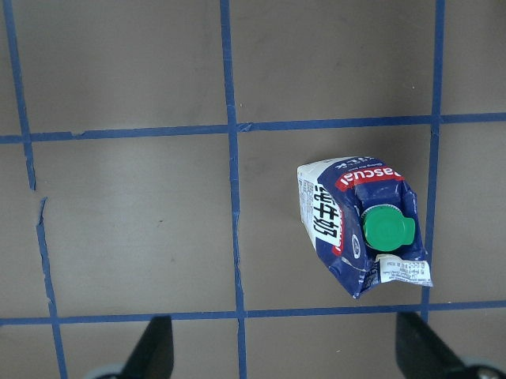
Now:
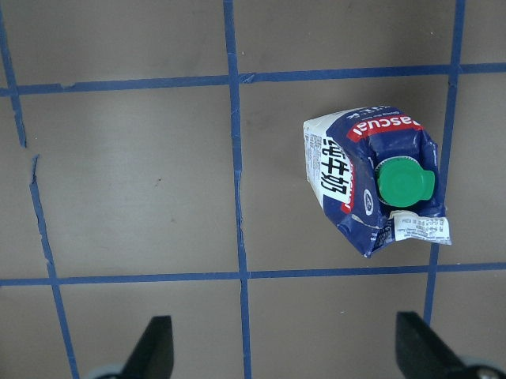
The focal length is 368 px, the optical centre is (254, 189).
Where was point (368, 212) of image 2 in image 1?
[355, 256]
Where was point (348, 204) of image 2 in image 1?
[338, 247]
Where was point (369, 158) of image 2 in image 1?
[355, 206]
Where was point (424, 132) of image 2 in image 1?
[405, 182]
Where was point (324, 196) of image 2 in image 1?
[316, 238]
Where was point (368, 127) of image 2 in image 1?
[354, 178]
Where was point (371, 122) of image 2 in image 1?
[356, 173]
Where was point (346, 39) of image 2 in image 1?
[335, 92]
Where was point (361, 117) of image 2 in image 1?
[348, 167]
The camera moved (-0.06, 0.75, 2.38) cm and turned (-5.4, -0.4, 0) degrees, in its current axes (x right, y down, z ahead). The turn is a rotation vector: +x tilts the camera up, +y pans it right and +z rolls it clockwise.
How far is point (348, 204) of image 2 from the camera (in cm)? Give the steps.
In image 1: (338, 247)
Lens distortion: small
With the camera's turn undone = (338, 247) rotated by (5.4, 0.4, 0) degrees = (340, 212)
Disparity in x = 340 - 348 = -8 px, too small to triangulate
Depth by eye: about 28.4 cm
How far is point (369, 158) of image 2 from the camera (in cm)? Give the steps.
In image 1: (355, 206)
Lens distortion: small
With the camera's turn undone = (355, 206) rotated by (5.4, 0.4, 0) degrees = (358, 171)
Disparity in y = 171 - 158 = 13 px
Pixels from centre = 171 - 189 = -18 px
Depth = (focal length * move down - pixels from centre * move ahead) / disparity = (368 * 0.75 - (-18) * 2.38) / 13 = (276 - (-42.84)) / 13 = 318.84 / 13 = 24.5 cm
